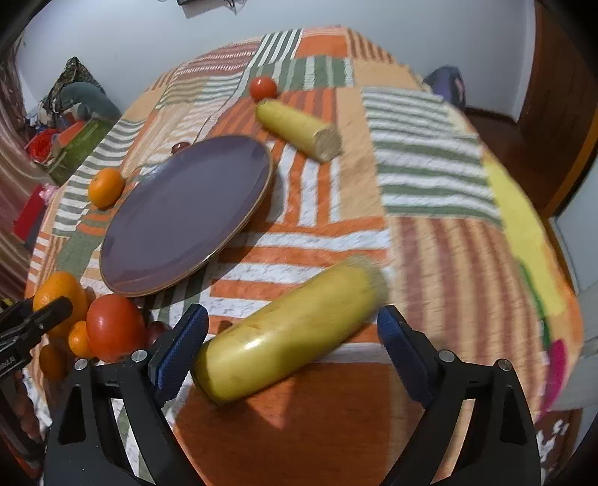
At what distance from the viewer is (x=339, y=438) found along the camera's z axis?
8.7cm

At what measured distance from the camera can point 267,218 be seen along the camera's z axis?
0.173 meters

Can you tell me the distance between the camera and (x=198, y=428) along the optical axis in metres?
0.088

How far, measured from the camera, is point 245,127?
0.844 ft

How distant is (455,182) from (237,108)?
0.317 metres

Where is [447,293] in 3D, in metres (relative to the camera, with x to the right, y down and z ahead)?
(0.096, 0.028, 0.118)

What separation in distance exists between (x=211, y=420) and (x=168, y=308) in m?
0.085

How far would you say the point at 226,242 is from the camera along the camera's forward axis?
0.456ft

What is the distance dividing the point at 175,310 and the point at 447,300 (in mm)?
179

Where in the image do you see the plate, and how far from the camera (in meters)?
(186,213), 0.193 meters

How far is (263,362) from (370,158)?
17.9 cm

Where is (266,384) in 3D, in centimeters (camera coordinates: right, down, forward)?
(-1.2, 6.6, 9.8)

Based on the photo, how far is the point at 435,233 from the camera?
140 mm

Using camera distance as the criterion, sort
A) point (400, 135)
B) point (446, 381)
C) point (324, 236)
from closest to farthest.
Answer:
1. point (446, 381)
2. point (324, 236)
3. point (400, 135)

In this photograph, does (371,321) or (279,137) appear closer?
(371,321)

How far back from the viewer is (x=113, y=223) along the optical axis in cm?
20.4

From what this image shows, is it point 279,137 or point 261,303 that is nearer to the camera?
point 261,303

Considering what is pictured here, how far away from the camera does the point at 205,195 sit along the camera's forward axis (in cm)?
19.8
